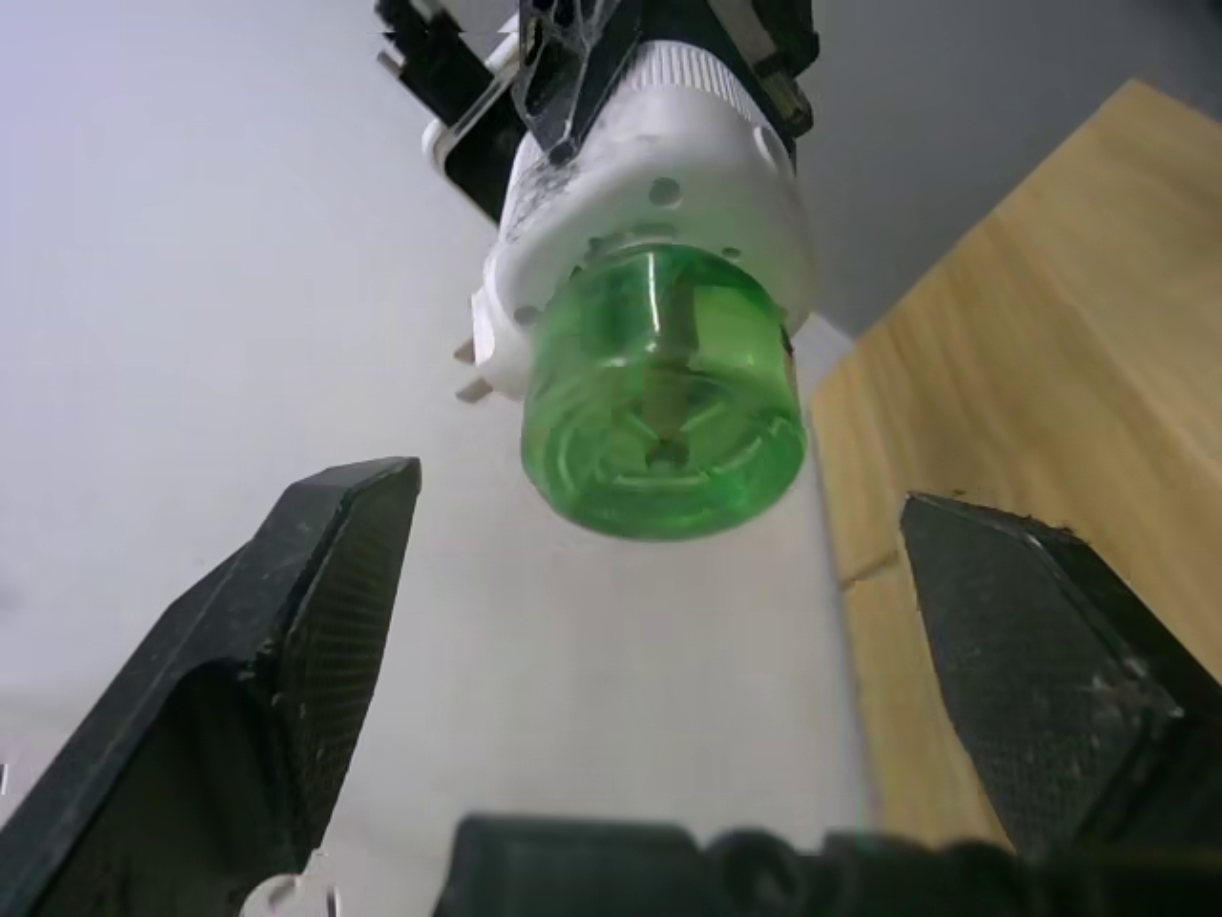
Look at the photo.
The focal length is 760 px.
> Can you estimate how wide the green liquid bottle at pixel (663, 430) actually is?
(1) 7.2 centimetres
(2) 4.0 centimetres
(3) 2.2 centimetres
2
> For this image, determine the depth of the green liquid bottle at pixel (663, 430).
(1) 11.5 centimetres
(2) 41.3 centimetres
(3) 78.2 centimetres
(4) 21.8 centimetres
1
